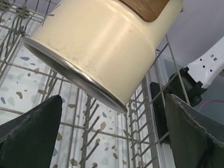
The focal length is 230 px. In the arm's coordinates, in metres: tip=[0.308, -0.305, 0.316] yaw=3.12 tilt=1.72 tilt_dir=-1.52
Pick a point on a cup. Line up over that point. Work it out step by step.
Cup: pixel (105, 40)
Where the gripper would land: (113, 97)
Gap right in the picture ≈ -0.023 m
Gap up in the picture ≈ -0.005 m, after correcting for the viewing angle (in raw pixels, the point is above the landing spot)
Picture right, in the arm's axes = (cos(yaw), sin(yaw)) = (cos(3.12), sin(3.12)) = (-1.000, 0.022)
Picture up, in the arm's axes = (-sin(yaw), cos(yaw)) = (-0.022, -1.000)
Move = gap right * picture right + gap up * picture up = -0.023 * (-1.000, 0.022) + (-0.005) * (-0.022, -1.000) = (0.023, 0.004) m
New position = tip + move = (0.308, -0.305) + (0.023, 0.004) = (0.331, -0.301) m
Distance to move = sqrt(0.023^2 + 0.004^2) = 0.023 m
Lined up before moving (within 0.02 m)? 0.023 >= 0.02, so no
